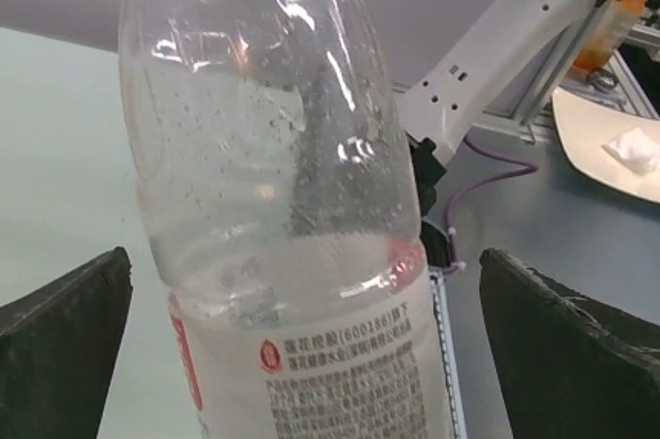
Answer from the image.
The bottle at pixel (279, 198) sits 0.034 meters from the gripper's fingertips.
